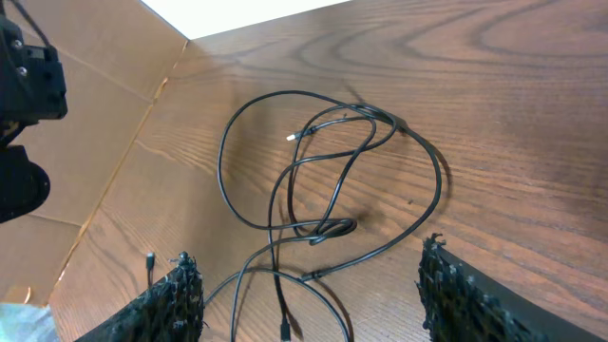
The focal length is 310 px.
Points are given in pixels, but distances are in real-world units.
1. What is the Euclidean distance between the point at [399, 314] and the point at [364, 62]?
approximately 0.320m
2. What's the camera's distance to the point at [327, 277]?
approximately 0.333m
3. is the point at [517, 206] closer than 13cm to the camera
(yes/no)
no
